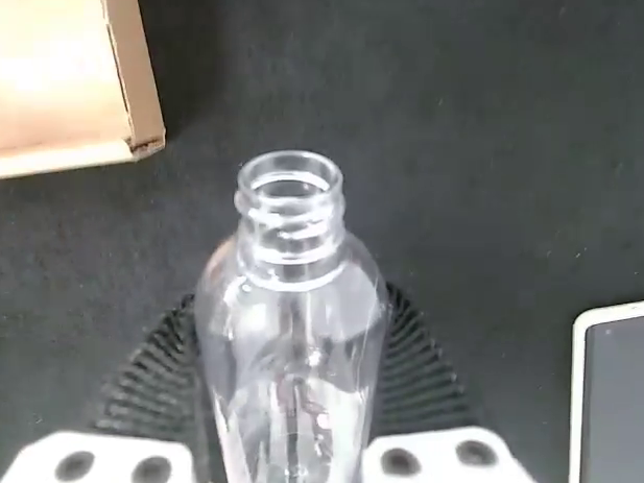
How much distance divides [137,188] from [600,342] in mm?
251

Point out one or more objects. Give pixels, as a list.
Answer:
- clear bottle (291, 199)

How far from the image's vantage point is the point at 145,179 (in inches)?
8.64

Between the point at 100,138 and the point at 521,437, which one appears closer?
the point at 100,138

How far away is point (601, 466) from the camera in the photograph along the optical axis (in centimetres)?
28.6

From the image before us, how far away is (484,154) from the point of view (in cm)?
22.6

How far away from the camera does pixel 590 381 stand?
265 mm

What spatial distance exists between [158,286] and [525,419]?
8.56 inches

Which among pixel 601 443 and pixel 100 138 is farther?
pixel 601 443

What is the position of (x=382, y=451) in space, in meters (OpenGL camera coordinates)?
(0.010, -0.034, -0.077)

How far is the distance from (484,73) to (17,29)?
0.664 ft

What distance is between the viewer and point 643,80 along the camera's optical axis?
220 mm

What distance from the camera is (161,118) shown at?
0.210 m

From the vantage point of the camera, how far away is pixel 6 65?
7.83 inches

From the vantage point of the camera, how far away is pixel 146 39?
0.201 m

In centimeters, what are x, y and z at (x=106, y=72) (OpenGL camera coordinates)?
(-9.2, 7.3, -20.2)

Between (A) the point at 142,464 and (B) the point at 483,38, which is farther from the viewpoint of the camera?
(B) the point at 483,38

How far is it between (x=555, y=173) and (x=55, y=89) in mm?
232
